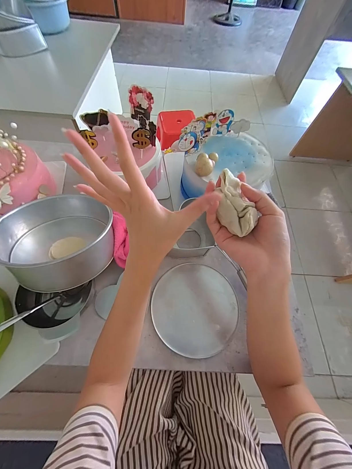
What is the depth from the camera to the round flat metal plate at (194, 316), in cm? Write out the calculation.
Edges: (194, 262), (194, 358)
Real span across the line of sight ~ 19.4 cm
Span in pixels = 358 - 262 = 96 px
Focal length ~ 180 px
Depth = focal length * real span / span in pixels = 180 * 19.4 / 96 = 36.4 cm
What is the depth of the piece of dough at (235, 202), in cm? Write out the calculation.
Edges: (220, 174), (253, 228)
Real span across the line of sight ~ 7.5 cm
Span in pixels = sqrt((253 - 220)**2 + (228 - 174)**2) = 63 px
Depth = focal length * real span / span in pixels = 180 * 7.5 / 63 = 21.4 cm
